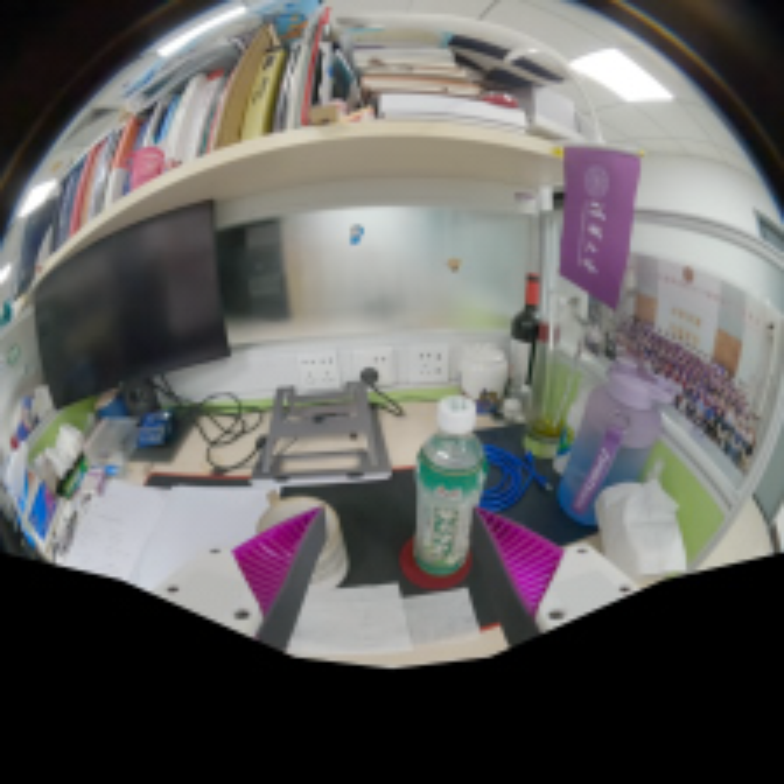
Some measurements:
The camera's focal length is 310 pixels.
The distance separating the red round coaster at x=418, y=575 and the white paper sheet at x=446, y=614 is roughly 6.1 cm.
